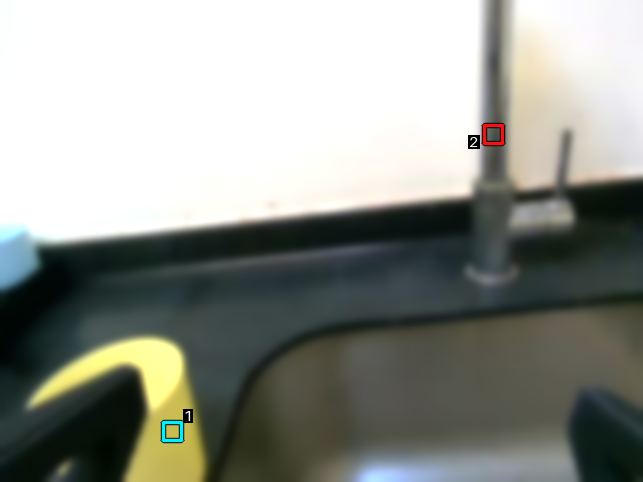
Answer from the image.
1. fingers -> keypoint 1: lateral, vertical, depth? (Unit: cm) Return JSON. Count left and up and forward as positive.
{"left_cm": 9.5, "up_cm": -11.2, "forward_cm": 7.9}
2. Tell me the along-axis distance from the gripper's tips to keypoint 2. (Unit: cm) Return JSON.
{"value_cm": 28.8}
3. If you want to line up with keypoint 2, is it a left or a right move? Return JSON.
{"value": "right"}
